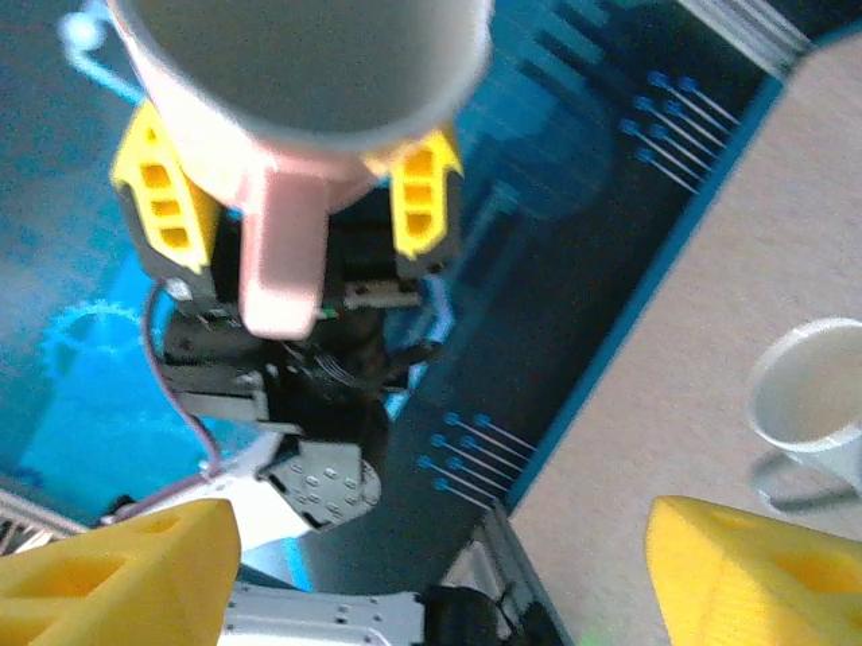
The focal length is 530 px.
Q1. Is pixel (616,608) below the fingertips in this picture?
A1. yes

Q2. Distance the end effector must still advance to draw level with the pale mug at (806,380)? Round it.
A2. 8 inches

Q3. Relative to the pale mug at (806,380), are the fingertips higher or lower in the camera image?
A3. lower

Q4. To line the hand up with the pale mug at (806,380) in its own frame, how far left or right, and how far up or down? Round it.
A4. 9 inches right, 4 inches down

